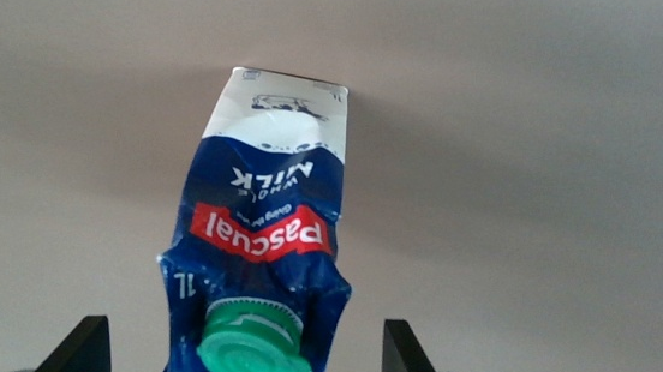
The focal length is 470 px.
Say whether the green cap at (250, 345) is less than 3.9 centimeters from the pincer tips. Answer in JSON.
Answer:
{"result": true}
